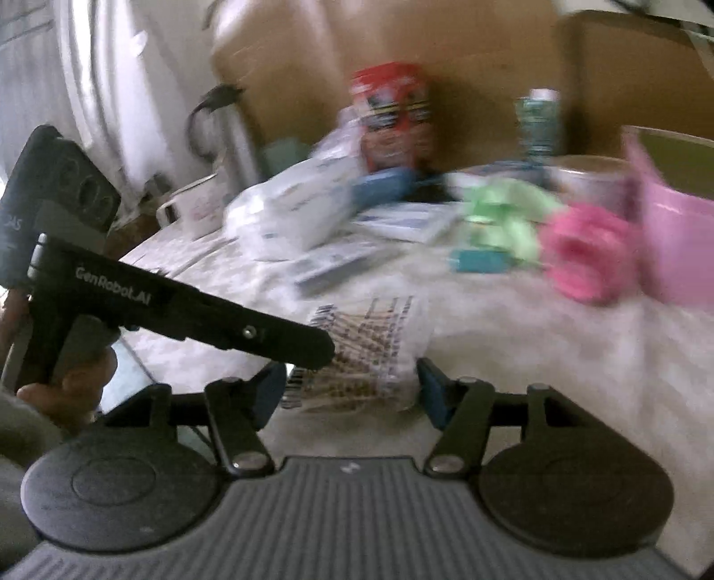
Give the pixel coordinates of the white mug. (203, 205)
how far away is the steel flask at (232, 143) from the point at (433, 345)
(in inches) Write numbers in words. twenty-four inches
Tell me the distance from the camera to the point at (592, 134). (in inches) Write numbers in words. fourteen inches
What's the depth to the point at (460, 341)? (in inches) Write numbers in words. seven inches
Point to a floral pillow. not in frame
